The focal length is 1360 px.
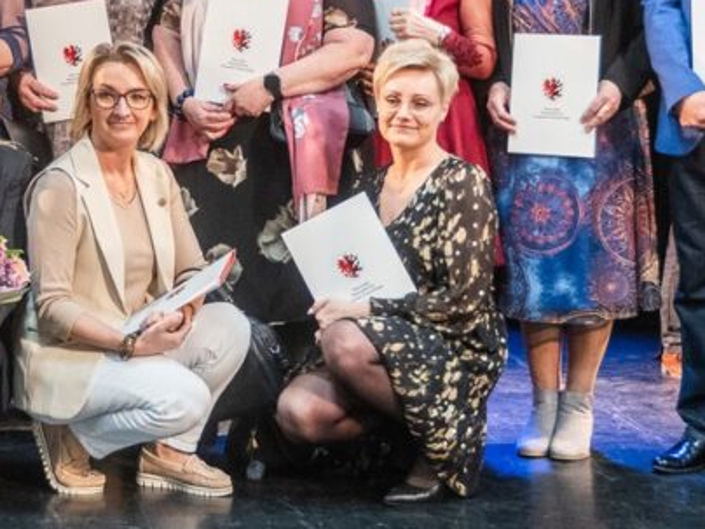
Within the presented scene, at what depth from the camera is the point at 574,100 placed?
3590mm

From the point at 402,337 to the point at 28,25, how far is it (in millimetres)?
1343

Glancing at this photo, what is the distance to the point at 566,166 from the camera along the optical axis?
12.0 feet

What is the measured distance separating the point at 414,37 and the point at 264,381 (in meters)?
1.00

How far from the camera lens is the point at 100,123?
3.22 metres

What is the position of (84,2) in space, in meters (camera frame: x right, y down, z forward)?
(-0.72, -0.71, 3.58)

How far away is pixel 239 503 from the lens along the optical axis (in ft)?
10.7

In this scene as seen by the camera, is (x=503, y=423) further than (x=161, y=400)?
Yes

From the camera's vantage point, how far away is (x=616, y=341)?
21.5ft

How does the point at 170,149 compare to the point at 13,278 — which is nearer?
the point at 13,278

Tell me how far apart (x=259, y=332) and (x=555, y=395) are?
2.98ft

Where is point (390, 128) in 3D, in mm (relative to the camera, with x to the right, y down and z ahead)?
(90, -330, 3287)

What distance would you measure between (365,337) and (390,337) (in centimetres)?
6

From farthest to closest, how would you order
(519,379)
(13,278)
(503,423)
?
(519,379) → (503,423) → (13,278)

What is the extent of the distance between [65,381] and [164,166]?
591 mm

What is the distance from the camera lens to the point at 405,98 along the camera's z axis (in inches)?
128

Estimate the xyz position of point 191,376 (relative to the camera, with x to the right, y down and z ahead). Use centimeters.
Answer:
(-39, 26, 325)

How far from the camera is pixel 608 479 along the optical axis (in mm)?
3571

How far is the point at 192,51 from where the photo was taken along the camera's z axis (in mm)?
3635

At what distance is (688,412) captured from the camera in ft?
12.2

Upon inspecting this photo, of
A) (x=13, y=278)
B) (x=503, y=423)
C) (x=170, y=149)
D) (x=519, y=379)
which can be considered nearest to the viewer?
(x=13, y=278)

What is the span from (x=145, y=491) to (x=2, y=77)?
124 cm

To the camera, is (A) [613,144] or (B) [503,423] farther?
(B) [503,423]
